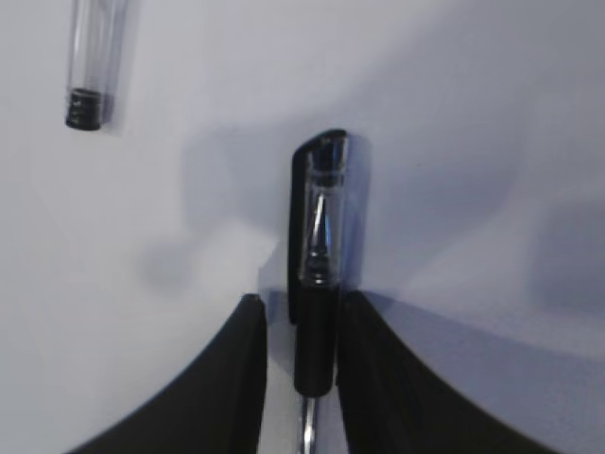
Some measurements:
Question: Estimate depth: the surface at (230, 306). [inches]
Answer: From the viewpoint of this photo, the surface at (230, 306) is 5.1 inches away.

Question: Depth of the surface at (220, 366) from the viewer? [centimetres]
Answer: Looking through the camera, the surface at (220, 366) is about 8.3 centimetres away.

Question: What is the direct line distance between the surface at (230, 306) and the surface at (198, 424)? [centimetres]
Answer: The surface at (198, 424) lies at a distance from the surface at (230, 306) of about 6.4 centimetres.

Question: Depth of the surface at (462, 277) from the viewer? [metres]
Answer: From the viewpoint of this photo, the surface at (462, 277) is 0.113 metres away.

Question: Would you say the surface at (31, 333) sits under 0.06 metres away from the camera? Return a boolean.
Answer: false

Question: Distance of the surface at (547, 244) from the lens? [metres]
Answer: The surface at (547, 244) sits 0.106 metres from the camera.

